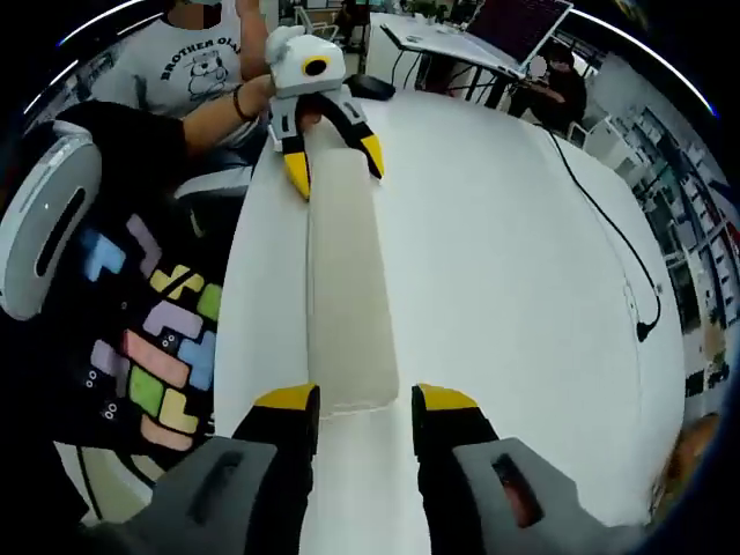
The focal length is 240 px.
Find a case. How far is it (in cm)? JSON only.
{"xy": [347, 278], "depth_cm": 17.3}
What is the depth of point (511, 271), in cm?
22.4
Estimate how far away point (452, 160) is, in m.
0.288
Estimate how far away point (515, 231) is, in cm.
24.8
